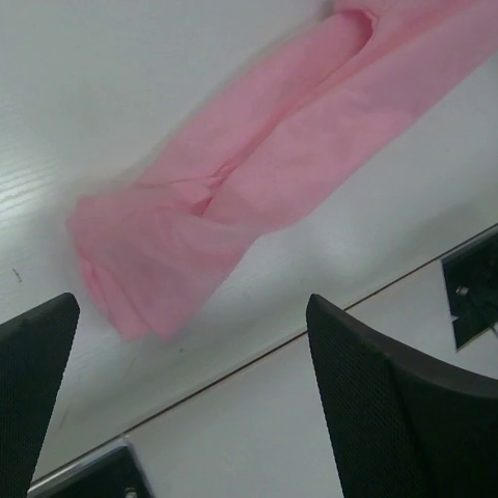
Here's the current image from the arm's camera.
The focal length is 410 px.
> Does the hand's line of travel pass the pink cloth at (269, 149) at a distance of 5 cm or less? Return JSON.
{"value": false}
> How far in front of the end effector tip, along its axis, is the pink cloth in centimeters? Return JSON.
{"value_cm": 22.2}
